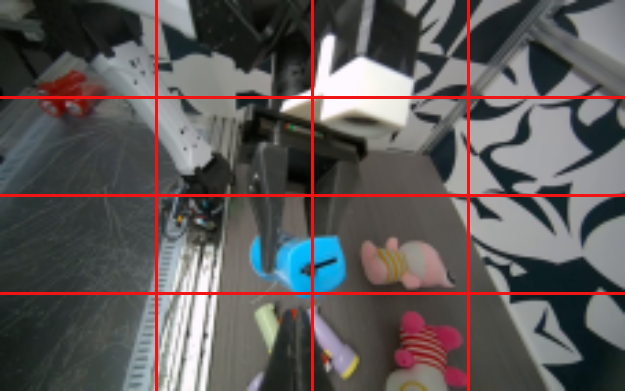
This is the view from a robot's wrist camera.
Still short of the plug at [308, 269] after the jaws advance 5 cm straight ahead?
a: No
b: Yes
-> a
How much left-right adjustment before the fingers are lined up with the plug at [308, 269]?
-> right by 0.3 cm
